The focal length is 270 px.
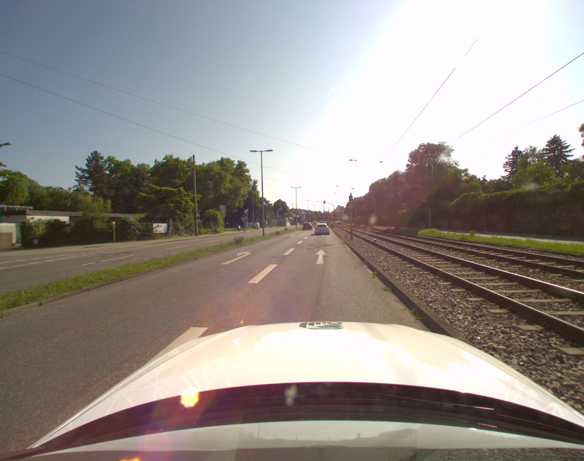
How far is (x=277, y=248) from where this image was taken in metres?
15.7

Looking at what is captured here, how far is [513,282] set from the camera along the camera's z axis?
18.6ft

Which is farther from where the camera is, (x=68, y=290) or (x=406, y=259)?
(x=406, y=259)

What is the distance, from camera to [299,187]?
54713 millimetres

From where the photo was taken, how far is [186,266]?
1007 centimetres

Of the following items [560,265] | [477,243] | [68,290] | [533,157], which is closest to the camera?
[68,290]

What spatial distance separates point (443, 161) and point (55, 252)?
4791 centimetres

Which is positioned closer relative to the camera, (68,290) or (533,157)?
(68,290)

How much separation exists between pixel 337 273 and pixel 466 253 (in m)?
6.59

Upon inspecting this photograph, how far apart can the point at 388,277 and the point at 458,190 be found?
33.8m

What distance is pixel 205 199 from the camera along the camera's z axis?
68596mm

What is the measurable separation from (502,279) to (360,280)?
3438mm

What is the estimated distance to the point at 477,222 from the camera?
23.8m

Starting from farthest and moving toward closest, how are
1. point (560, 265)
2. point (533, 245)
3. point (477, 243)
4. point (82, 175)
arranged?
point (82, 175), point (477, 243), point (533, 245), point (560, 265)

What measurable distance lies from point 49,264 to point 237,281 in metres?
11.1

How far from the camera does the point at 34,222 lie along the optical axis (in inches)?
994

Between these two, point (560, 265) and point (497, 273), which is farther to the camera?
point (560, 265)

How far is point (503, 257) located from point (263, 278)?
805cm

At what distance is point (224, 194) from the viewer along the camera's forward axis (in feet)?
239

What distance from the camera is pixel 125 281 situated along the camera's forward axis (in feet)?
25.3

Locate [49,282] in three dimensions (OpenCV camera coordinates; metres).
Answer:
(-6.82, 1.44, 8.33)

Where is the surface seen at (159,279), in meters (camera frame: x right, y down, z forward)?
(-3.66, 1.34, 7.92)

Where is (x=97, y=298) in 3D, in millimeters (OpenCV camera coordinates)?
(-4045, 1404, 6081)
